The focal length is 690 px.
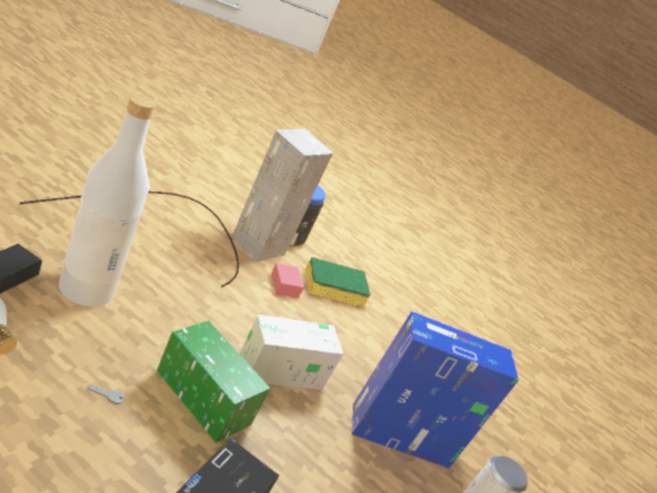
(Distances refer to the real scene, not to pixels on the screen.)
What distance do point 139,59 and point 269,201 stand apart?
0.736 metres

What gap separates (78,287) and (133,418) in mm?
209

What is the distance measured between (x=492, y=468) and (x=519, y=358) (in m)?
0.513

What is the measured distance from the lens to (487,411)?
917 millimetres

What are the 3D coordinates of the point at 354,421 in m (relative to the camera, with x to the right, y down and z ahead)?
(0.037, 0.247, 0.965)

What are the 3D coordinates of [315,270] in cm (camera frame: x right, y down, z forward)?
(-2.3, 4.2, 119.4)

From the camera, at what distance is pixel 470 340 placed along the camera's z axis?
914mm

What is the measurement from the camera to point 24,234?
1.015 m

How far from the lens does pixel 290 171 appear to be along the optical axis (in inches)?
43.80

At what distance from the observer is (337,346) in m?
0.975

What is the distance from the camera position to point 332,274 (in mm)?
1206

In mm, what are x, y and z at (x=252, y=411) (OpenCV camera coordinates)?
(-96, 208, 865)

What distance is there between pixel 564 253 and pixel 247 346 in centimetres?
112.4

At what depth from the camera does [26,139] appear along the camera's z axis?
3.976ft

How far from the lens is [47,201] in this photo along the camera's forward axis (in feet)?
3.598

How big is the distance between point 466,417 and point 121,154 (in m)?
0.565

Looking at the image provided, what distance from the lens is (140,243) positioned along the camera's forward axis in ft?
3.640

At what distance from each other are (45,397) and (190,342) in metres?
0.177
